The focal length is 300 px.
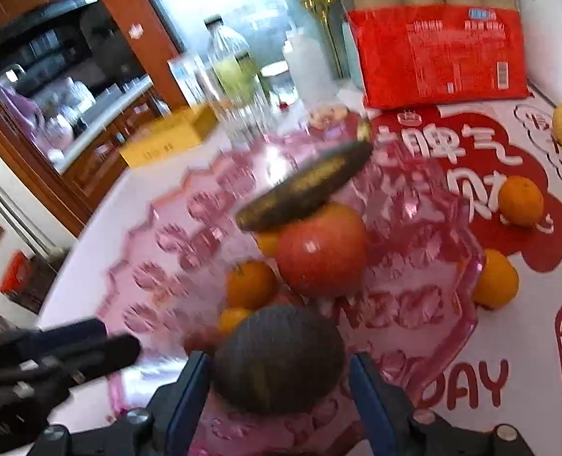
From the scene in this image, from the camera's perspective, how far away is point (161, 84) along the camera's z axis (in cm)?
58.6

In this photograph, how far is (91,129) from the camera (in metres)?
1.205

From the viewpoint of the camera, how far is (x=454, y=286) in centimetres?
13.1

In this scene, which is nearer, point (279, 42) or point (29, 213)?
point (279, 42)

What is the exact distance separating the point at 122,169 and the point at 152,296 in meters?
1.408

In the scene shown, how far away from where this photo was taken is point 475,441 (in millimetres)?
54

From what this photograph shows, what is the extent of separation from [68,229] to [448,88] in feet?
4.501

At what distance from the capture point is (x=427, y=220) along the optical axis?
0.590ft

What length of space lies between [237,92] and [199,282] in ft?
1.207

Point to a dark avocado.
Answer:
(278, 362)

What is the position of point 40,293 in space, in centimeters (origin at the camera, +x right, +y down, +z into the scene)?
(-105.5, 23.2, 98.0)

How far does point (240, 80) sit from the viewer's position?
18.68 inches

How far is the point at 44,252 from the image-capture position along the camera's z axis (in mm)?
1114

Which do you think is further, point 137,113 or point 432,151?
point 137,113

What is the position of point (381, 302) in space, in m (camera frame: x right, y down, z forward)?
(0.074, 0.052, 0.206)

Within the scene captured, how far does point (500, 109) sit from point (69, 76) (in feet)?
7.497

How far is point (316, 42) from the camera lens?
0.409 meters

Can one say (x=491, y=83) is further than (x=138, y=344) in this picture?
Yes
